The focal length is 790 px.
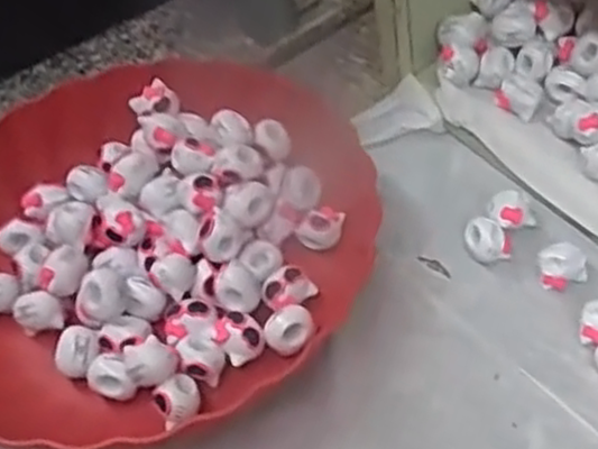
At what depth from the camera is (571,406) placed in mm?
368

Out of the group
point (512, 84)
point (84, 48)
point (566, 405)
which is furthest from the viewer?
point (84, 48)

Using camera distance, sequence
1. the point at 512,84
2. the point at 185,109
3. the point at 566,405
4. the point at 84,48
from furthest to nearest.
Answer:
the point at 84,48 > the point at 185,109 > the point at 512,84 > the point at 566,405

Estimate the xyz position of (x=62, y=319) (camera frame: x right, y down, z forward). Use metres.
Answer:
(-0.125, 0.052, 0.445)

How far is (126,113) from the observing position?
516 millimetres

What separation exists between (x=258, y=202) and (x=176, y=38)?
0.204 meters

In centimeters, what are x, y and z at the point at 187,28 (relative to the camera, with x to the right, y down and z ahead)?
(-7.7, -13.9, 60.1)

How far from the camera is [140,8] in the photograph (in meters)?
0.617

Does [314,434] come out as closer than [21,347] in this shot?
Yes

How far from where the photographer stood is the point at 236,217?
433 mm

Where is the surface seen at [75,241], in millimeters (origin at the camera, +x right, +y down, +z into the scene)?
(-119, 10, 451)

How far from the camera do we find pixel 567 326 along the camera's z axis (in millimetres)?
397

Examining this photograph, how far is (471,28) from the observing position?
1.576 ft

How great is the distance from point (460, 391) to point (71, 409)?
0.198 meters

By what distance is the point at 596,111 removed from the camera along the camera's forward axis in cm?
42.1

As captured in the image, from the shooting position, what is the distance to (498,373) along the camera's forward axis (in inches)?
15.25

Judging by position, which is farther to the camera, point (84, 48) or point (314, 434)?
point (84, 48)

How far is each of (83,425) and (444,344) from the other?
0.186 meters

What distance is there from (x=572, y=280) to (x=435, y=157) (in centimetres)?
12.2

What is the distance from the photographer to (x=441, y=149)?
1.606 feet

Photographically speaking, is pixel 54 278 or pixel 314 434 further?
pixel 54 278

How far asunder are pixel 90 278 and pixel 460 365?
0.192 metres

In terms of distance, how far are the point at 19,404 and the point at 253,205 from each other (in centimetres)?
15.3
